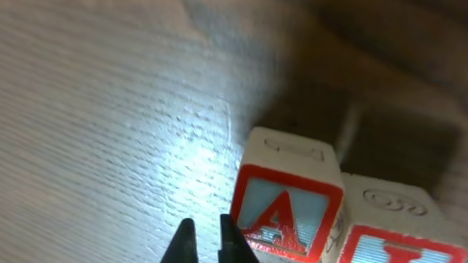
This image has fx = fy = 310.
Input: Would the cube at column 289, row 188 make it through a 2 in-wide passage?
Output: Yes.
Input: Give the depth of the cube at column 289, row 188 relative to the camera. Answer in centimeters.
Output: Approx. 8.9 cm.
